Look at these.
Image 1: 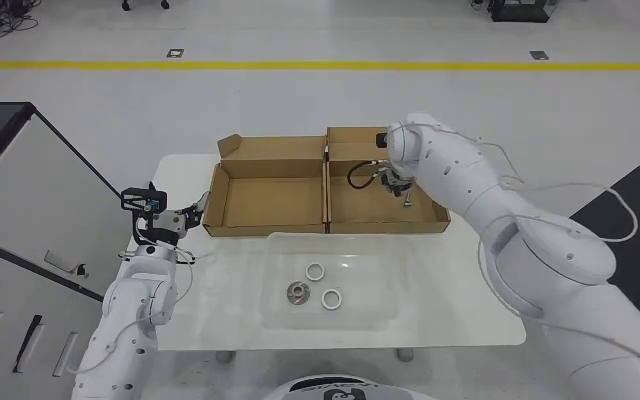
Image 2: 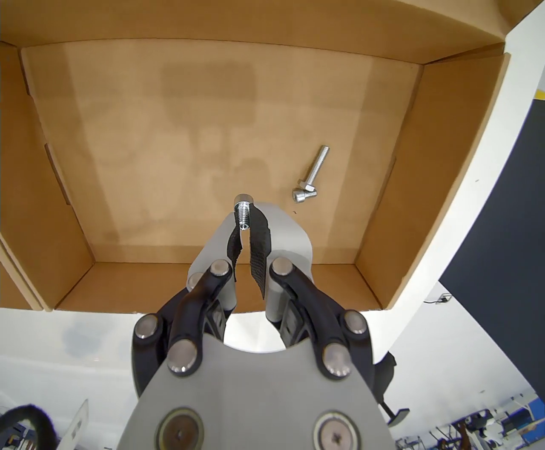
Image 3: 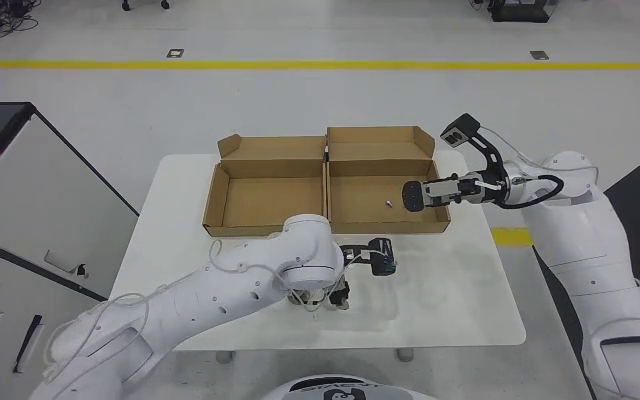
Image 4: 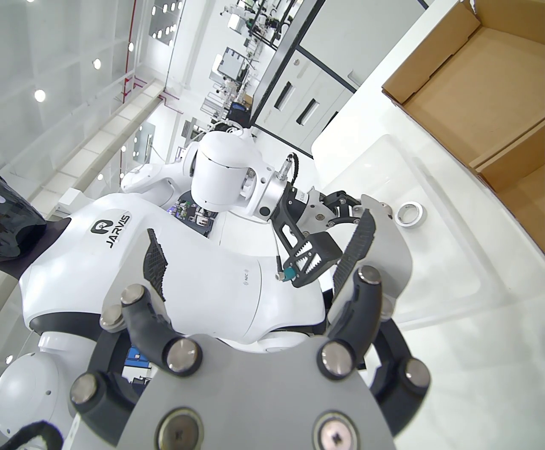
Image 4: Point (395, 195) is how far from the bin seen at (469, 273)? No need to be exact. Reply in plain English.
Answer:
roughly 8 in
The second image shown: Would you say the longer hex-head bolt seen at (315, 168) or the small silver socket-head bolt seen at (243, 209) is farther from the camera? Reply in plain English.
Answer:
The longer hex-head bolt is further.
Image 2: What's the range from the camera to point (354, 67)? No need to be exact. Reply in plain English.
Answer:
About 6 in.
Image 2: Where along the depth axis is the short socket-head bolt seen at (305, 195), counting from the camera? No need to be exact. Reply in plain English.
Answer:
Approximately 7 in.
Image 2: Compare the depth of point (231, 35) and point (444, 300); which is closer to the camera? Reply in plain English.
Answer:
Point (231, 35) is closer.
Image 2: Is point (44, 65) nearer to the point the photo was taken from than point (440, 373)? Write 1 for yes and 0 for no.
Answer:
1
